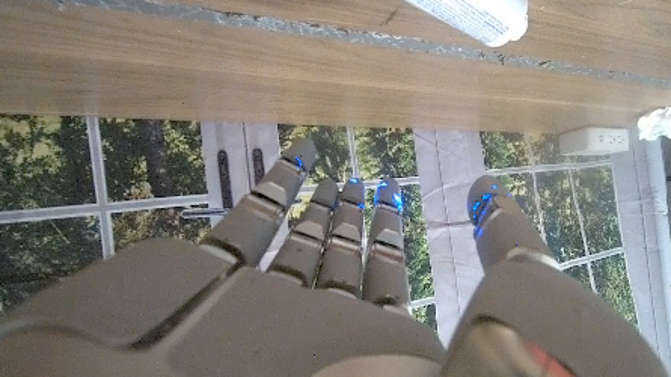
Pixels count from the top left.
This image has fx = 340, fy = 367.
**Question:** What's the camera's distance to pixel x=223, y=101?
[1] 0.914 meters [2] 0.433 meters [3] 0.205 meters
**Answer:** 2

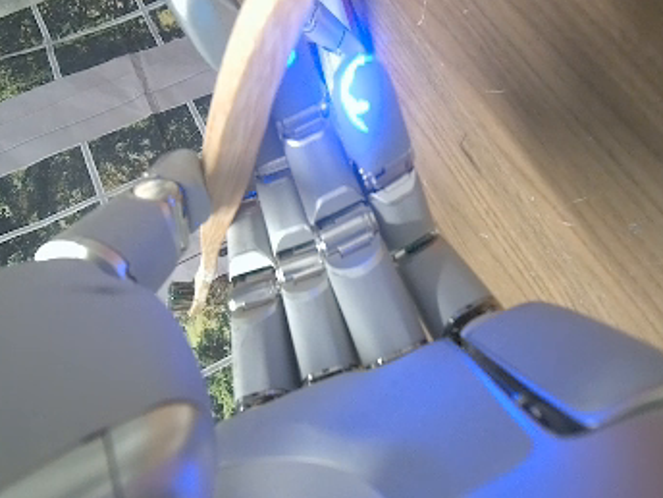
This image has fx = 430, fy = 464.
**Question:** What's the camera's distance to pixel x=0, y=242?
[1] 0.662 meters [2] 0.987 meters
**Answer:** 1

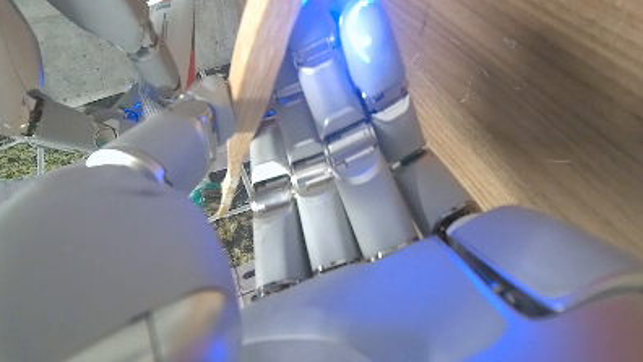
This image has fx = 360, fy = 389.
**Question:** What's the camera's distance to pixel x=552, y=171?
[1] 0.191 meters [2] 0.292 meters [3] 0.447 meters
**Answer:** 1

